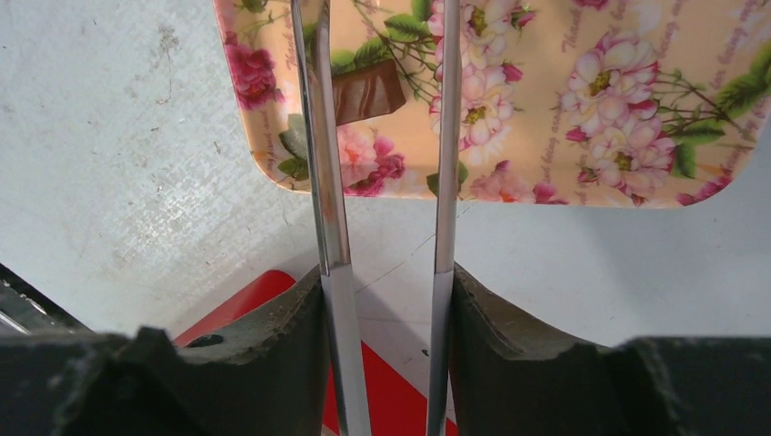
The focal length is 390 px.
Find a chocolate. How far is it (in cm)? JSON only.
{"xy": [367, 93], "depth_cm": 16.7}
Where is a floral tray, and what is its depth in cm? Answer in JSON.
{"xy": [616, 86], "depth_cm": 15.9}
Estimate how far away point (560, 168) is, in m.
0.181
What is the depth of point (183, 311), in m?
0.298
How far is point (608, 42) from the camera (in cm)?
15.1
